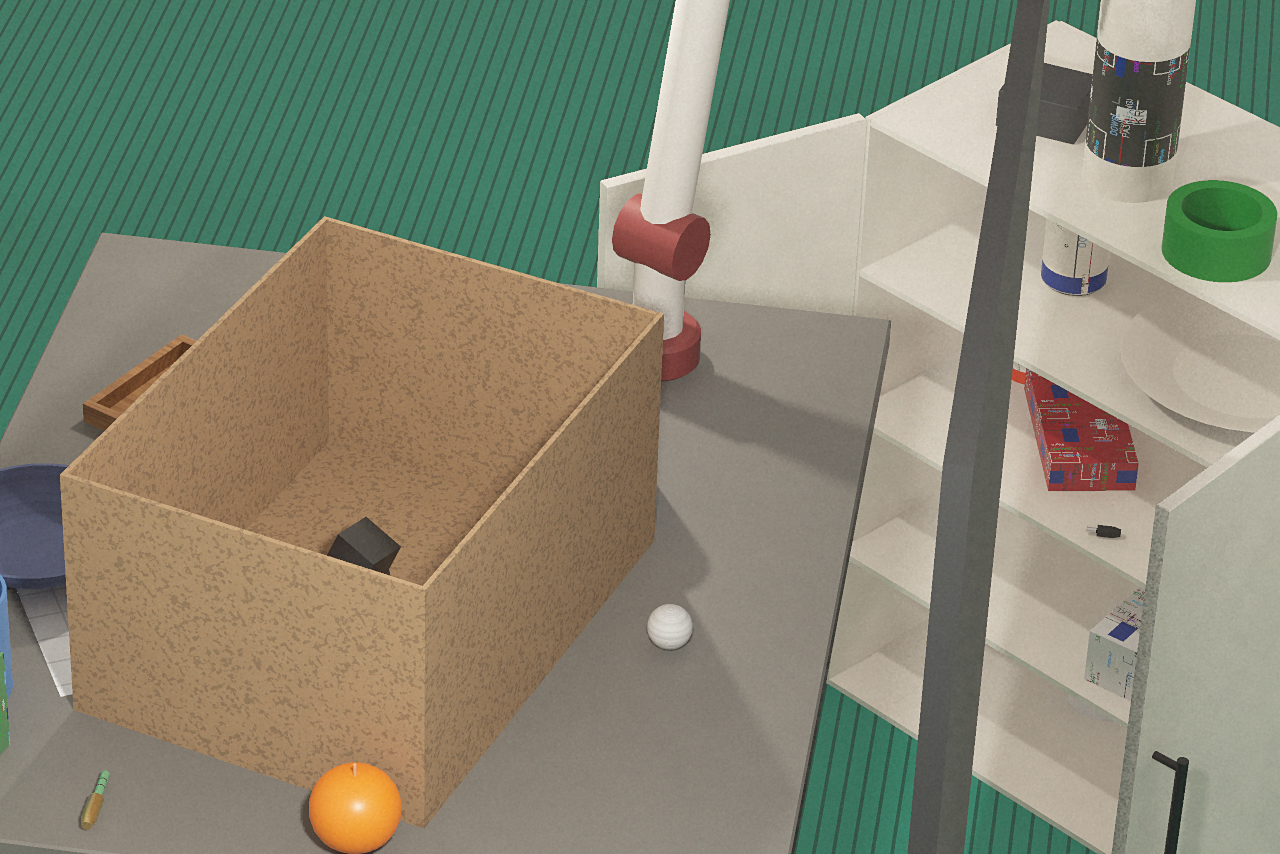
the ball located at column 669, row 626 camera distance: 10.6 feet.
est. distance the ball located at column 669, row 626 to the plug located at column 94, row 803: 1.5 feet.
distance from camera to the block located at column 365, row 546: 10.7 feet.
est. distance the point at column 168, row 497 to the block located at column 365, row 546: 0.5 feet.
range to the plug located at column 94, row 803: 10.1 feet.
